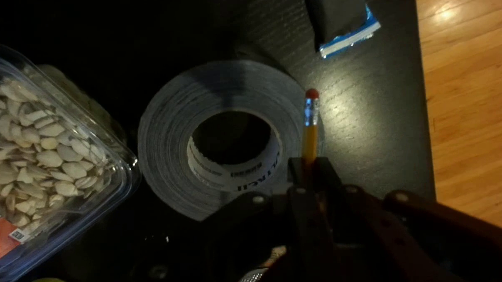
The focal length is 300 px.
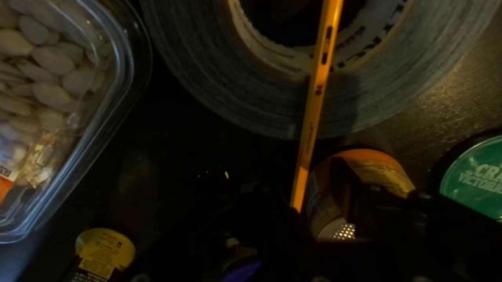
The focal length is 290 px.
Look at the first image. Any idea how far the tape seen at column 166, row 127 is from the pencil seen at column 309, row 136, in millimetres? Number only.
120
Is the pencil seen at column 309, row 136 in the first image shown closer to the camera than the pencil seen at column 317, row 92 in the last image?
no
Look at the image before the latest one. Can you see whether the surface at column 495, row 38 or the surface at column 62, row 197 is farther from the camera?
surface at column 495, row 38
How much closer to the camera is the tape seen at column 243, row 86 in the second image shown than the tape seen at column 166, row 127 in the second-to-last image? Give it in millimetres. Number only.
90
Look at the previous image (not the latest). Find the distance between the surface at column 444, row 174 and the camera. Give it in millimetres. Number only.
1288
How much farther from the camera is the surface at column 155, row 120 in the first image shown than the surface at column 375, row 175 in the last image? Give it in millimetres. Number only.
44
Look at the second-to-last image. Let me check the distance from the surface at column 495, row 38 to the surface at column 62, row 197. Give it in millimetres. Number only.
1344
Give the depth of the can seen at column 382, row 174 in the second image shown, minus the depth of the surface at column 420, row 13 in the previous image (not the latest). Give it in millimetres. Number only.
-801
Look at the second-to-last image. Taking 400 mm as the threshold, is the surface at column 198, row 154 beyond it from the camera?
no
